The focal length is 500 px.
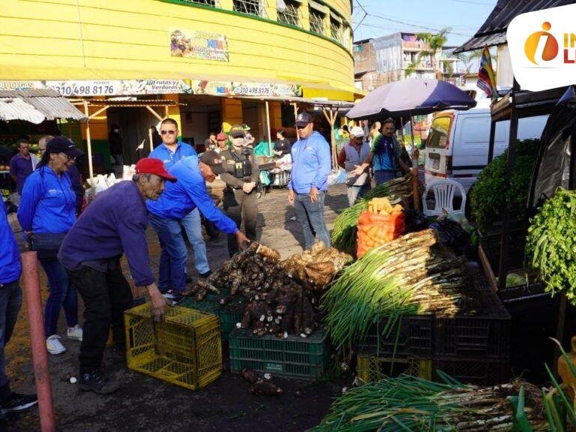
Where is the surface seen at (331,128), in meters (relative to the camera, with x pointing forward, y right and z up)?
(21.80, 1.90, 3.83)

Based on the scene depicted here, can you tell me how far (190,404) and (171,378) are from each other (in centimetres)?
38

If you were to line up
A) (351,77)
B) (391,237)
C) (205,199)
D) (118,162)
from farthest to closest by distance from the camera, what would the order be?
(351,77) → (118,162) → (205,199) → (391,237)

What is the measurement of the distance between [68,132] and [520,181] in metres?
14.3

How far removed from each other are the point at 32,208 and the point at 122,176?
1218cm

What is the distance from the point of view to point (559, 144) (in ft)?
17.3

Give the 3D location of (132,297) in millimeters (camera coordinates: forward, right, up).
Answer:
(4578, -1443, -756)

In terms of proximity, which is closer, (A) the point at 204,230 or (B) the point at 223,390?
(B) the point at 223,390

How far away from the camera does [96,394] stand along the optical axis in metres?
3.95

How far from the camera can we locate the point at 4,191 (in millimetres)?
12687

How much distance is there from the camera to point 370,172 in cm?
853

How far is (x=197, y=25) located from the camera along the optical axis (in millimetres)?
18251

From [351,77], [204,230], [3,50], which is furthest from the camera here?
[351,77]

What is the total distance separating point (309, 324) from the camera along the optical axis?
4002 mm

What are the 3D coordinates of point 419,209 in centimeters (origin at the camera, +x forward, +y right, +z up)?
(691, 181, 9)

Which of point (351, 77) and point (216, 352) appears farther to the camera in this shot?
point (351, 77)

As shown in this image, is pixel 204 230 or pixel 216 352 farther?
pixel 204 230

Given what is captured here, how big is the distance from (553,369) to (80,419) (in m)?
3.41

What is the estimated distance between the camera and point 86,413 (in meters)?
3.68

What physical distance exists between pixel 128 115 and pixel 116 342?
16.3 m

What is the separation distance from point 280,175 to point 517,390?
1396 centimetres

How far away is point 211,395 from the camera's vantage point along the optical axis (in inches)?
152

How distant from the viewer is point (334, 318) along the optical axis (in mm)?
3832
